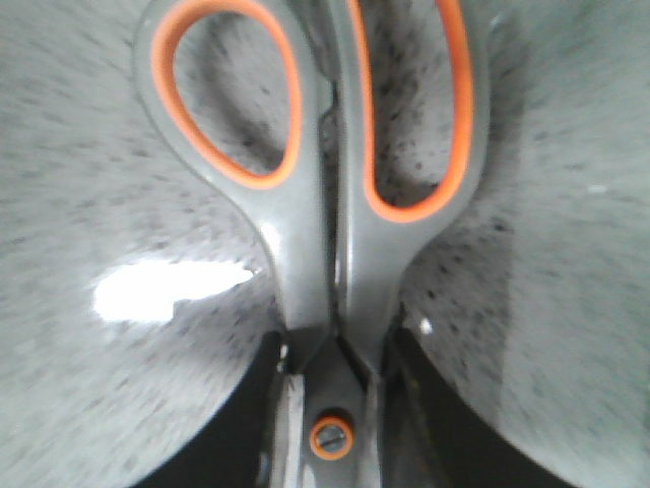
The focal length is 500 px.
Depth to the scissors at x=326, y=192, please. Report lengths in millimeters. Roughly 114 mm.
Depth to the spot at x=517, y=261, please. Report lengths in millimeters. Roughly 144 mm.
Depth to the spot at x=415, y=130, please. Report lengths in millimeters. Roughly 136 mm.
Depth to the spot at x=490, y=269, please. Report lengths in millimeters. Roughly 144 mm.
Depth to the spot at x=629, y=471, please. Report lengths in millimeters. Roughly 150 mm.
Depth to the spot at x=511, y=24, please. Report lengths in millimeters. Roughly 137 mm.
